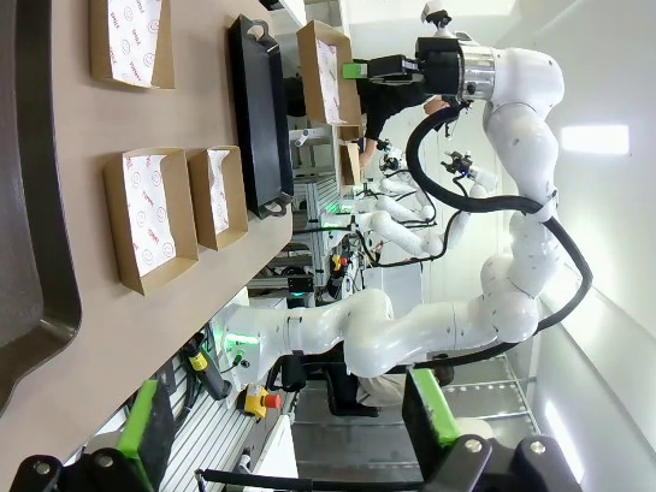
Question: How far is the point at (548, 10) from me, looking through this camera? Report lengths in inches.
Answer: 120.1

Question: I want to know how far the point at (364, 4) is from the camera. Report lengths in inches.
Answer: 156.7

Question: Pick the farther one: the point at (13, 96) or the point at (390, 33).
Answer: point at (390, 33)

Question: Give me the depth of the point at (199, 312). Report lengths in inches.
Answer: 23.7

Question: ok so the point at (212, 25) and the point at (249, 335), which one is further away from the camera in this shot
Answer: point at (249, 335)

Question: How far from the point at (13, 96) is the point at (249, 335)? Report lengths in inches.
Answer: 32.4

